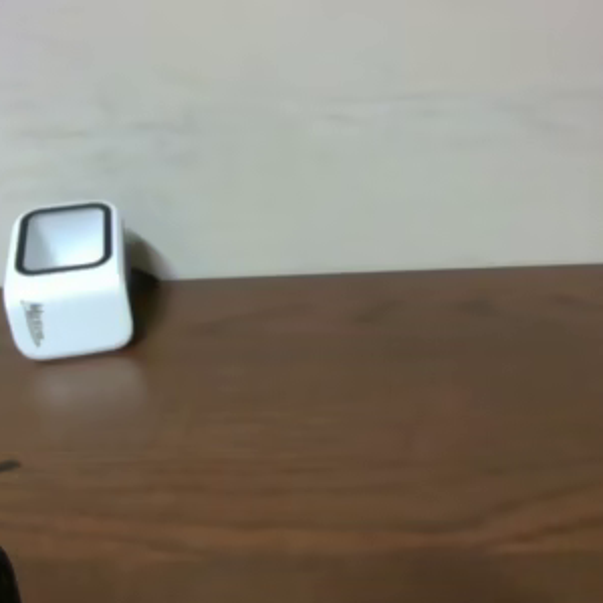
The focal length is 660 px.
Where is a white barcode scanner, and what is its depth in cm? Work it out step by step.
Position in the image: (65, 273)
Opposite edges: (4, 289), (128, 272)
Apparent size = sqrt((128 - 4)^2 + (289 - 272)^2) = 125 px
True size: about 8.7 cm
Distance = focal length * true size / apparent size = 660 * 8.7 / 125 = 45.9 cm
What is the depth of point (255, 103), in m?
0.53
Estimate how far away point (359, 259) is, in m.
0.59
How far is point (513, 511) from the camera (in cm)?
33.1
